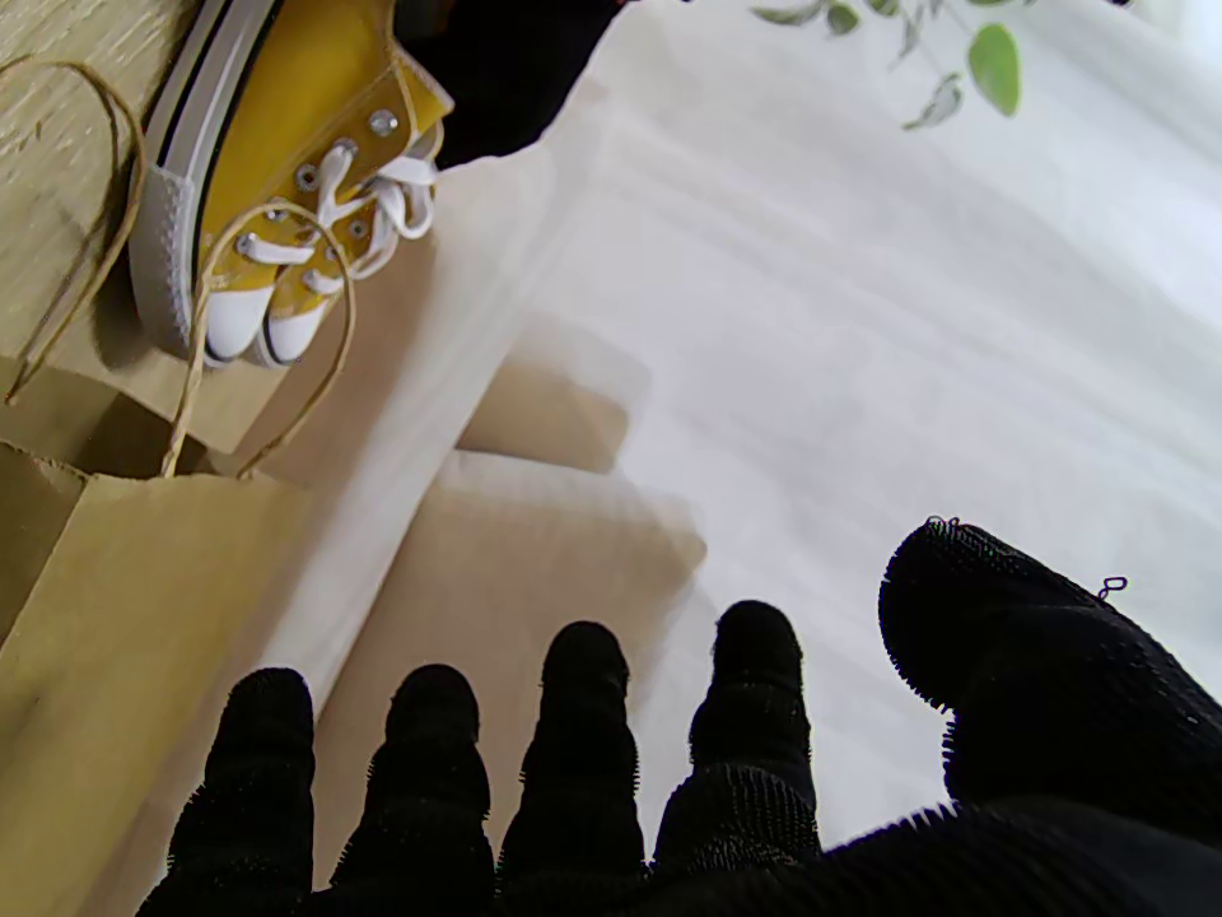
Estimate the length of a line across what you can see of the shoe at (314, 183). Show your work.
Real size ≈ 12.7 cm
Opposite edges: (155, 159), (431, 202)
Size in pixels = √((431 - 155)² + (202 - 159)²) = 279 px
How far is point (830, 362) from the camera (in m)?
0.663
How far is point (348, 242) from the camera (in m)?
0.329
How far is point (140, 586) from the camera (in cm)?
19.4
